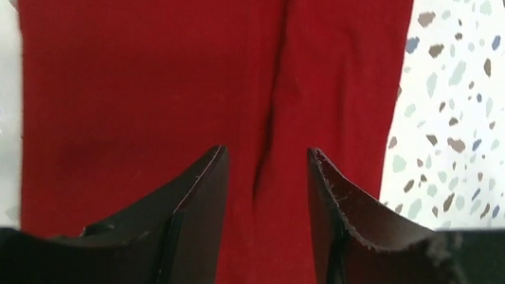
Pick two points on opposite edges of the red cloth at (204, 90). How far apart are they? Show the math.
Actual size ≈ 24.3 cm
Opposite edges: (24, 90), (396, 90)
Size in the image = 396 − 24 = 372 px
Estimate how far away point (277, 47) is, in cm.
23.5
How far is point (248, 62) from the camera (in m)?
0.23
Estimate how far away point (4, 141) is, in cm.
17.3
